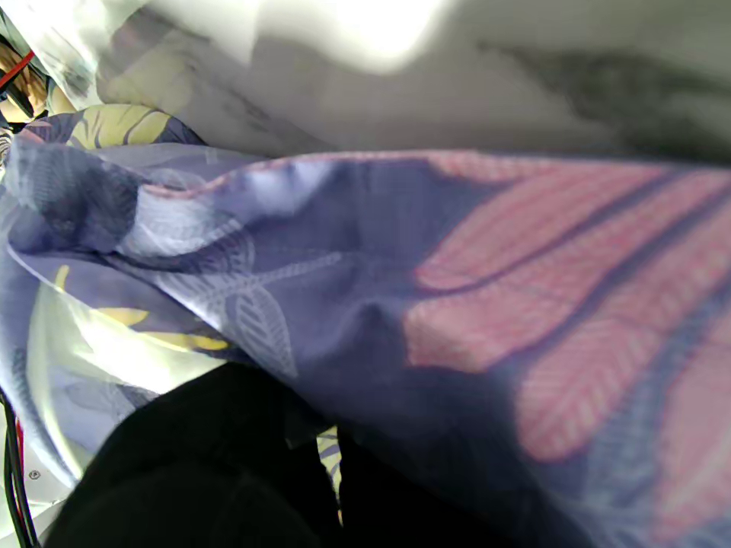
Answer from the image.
Depth-wise, of the spot at pixel x=381, y=394 and the spot at pixel x=194, y=122, the nearer is the spot at pixel x=381, y=394.
The spot at pixel x=381, y=394 and the spot at pixel x=370, y=40 sit about 0.06 metres from each other.
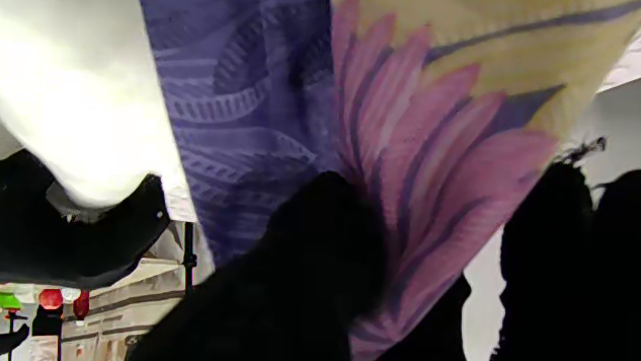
Depth-wise, of the spot at pixel x=31, y=225 and the spot at pixel x=489, y=322, the nearer is the spot at pixel x=31, y=225.
The spot at pixel x=101, y=184 and the spot at pixel x=31, y=225 sit about 0.05 metres from each other.
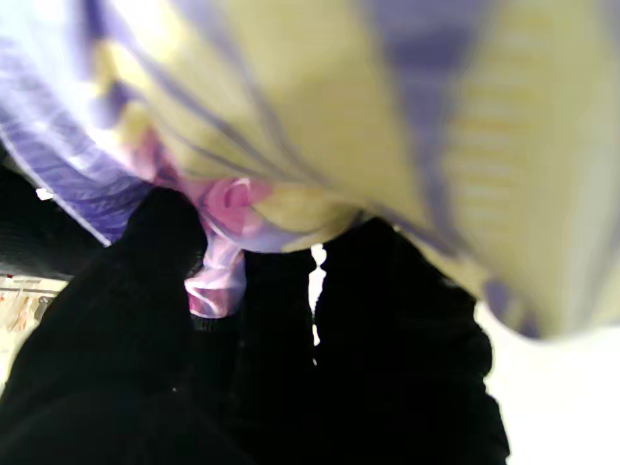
The spot at pixel x=88, y=206 and the spot at pixel x=118, y=344 sit about 0.07 metres from each other.
